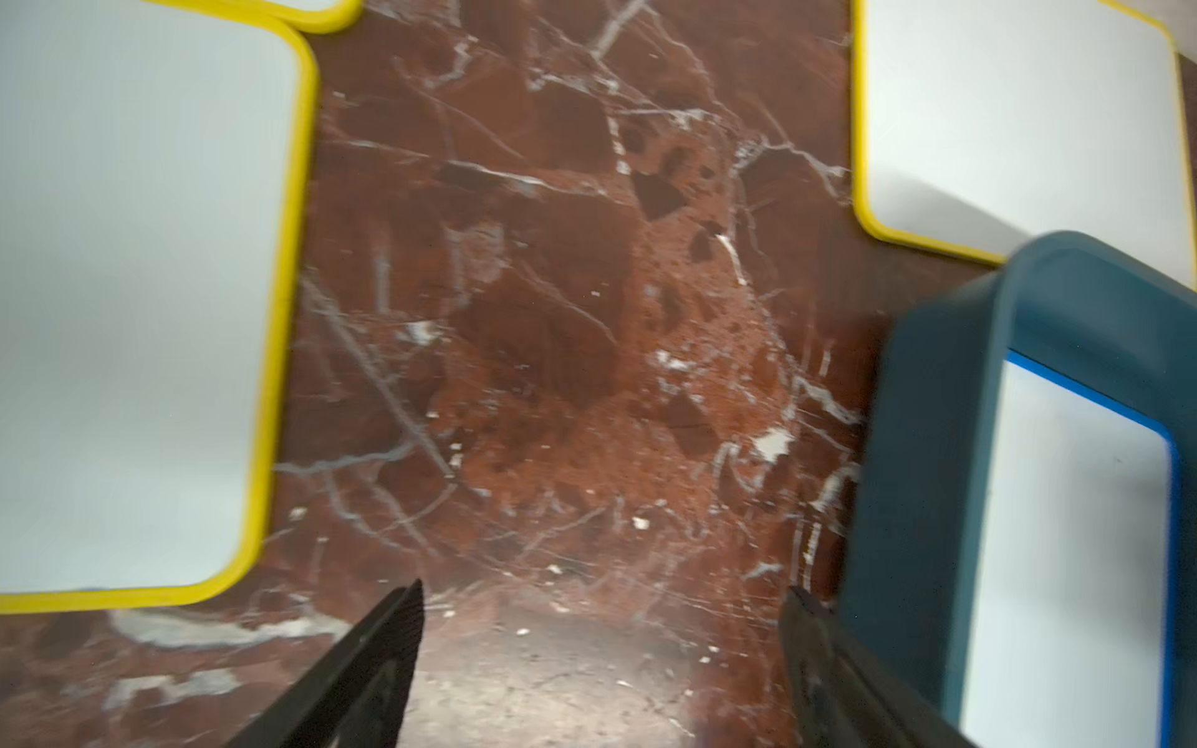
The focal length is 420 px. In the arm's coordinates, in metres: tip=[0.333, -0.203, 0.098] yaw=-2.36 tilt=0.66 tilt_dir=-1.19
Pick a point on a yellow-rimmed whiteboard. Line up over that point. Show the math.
Yellow-rimmed whiteboard: pixel (1020, 113)
Where the gripper would land: (535, 526)
Gap right in the picture ≈ 0.315 m
Gap up in the picture ≈ 0.234 m
Picture right, in the arm's axes = (cos(yaw), sin(yaw)) = (cos(-2.36), sin(-2.36)) = (-0.710, -0.704)
Picture up, in the arm's axes = (-sin(yaw), cos(yaw)) = (0.704, -0.710)
Move = gap right · picture right + gap up · picture up = 0.315 · (-0.710, -0.704) + 0.234 · (0.704, -0.710) = (-0.059, -0.388) m
Target = tip + move = (0.333, -0.203) + (-0.059, -0.388) = (0.274, -0.591) m
Length of the move = √((-0.059)² + (-0.388)²) = 0.392 m
Lined up before the move (within 0.02 m)? 0.392 ≥ 0.02, so no
